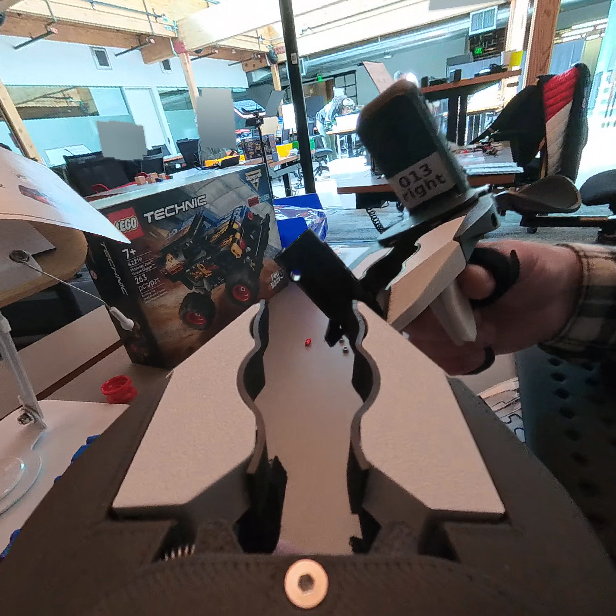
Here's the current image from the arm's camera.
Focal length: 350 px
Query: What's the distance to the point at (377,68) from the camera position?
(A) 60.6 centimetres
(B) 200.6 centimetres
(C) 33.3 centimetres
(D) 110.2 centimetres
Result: B
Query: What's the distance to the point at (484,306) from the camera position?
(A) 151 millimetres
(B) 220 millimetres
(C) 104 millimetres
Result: B
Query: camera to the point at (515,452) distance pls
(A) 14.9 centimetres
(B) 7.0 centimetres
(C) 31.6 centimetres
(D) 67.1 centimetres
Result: B
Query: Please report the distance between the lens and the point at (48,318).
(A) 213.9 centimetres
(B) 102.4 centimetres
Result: B
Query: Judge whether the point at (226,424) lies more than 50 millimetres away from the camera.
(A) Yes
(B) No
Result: A
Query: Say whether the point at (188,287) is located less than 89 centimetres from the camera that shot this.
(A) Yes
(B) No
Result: A
